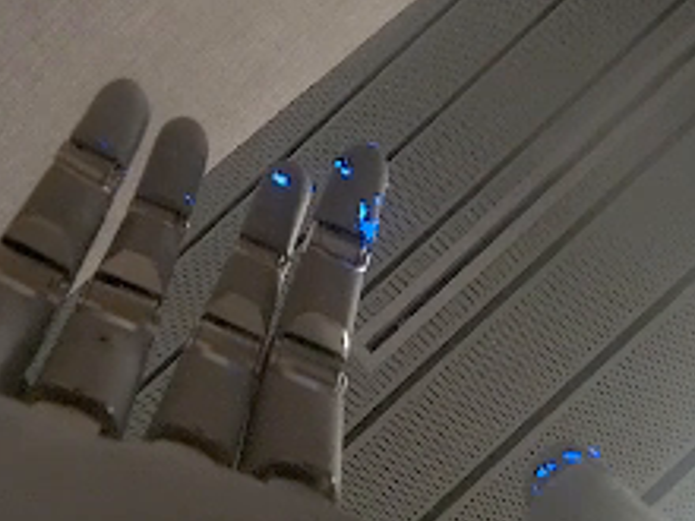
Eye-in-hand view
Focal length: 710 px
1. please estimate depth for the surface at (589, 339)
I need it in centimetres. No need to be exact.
138 cm
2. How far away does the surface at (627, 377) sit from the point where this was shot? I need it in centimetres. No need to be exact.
134 cm
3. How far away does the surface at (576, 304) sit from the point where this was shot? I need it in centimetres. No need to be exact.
140 cm
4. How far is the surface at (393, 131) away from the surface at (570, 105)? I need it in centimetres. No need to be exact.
35 cm
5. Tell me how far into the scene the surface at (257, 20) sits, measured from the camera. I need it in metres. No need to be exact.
0.68 m
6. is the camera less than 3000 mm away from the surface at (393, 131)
yes
